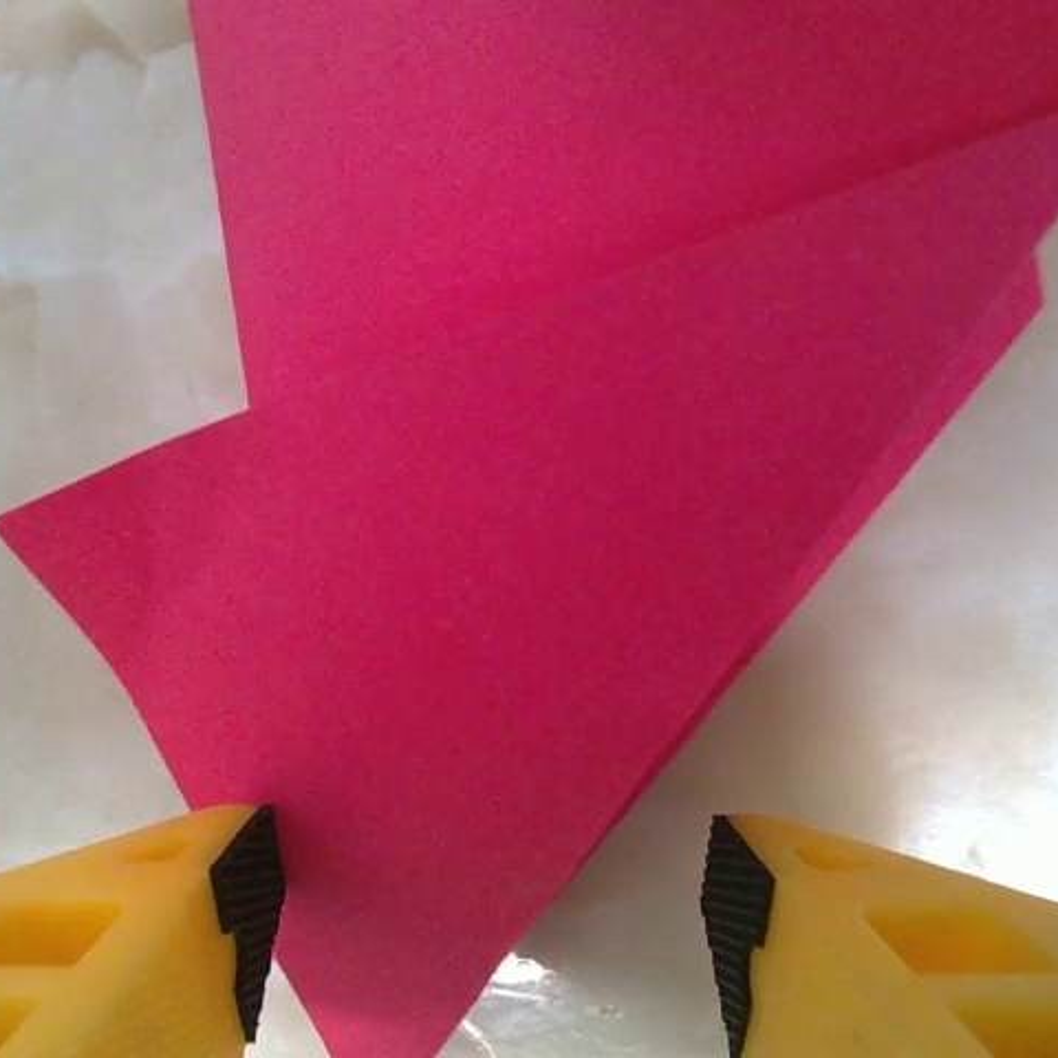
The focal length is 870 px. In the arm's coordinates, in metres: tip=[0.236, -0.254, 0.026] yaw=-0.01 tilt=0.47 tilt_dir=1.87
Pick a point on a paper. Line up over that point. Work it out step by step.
Paper: at (424, 605)
Going straight down, the gripper lands at: (508, 815)
Offset right in the picture: about -0.010 m
Offset up in the picture: about 0.025 m
Picture right, in the arm's axes = (cos(yaw), sin(yaw)) = (cos(-0.01), sin(-0.01)) = (1.000, -0.010)
Picture up, in the arm's axes = (-sin(yaw), cos(yaw)) = (0.010, 1.000)
Move = offset right * picture right + offset up * picture up = -0.010 * (1.000, -0.010) + 0.025 * (0.010, 1.000) = (-0.010, 0.025) m
New position = tip + move = (0.236, -0.254) + (-0.010, 0.025) = (0.226, -0.229) m
Length of the move = sqrt((-0.010)^2 + 0.025^2) = 0.027 m
Lined up to begin with (within 0.02 m)? 0.027 >= 0.02, so no
